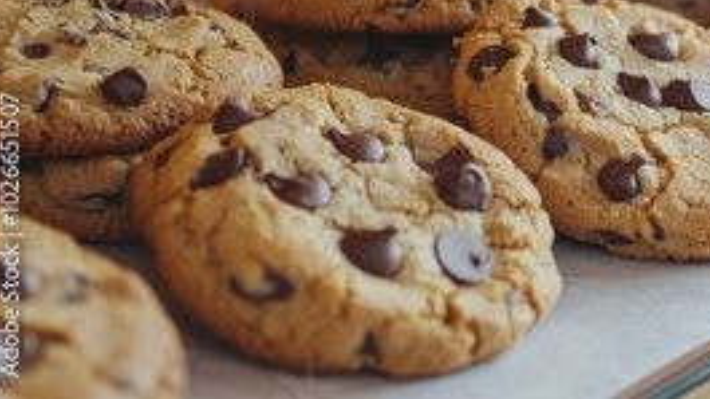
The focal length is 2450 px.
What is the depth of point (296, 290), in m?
0.48
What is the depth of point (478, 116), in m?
0.54
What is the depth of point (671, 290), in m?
0.53
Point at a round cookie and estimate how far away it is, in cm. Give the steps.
Pixel: (346, 231)
Edge pixels: (132, 188), (555, 279)
Size in the image = √((555 - 132)² + (279 - 188)²) = 433 px
Real size ≈ 8.7 cm
Distance from the camera = focal length × real size / size in the image = 2450 × 8.7 / 433 = 49.2 cm
